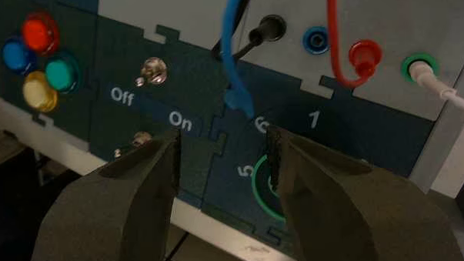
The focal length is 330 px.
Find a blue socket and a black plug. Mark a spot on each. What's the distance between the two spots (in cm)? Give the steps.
Blue socket: at (315, 38), depth: about 16.1 cm
Black plug: at (267, 30), depth: about 15.5 cm
Gap in the image plane: about 2.5 cm
Depth gap = 16.1 - 15.5 = 0.6 cm
Total distance = sqrt(gap in the image plane^2 + depth gap^2) = sqrt(2.5^2 + 0.6^2) = 2.6 cm
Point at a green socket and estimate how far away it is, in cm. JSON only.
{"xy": [420, 67], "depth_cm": 13.6}
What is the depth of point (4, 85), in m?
0.279
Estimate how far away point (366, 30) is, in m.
0.151
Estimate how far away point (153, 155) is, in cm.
10.3
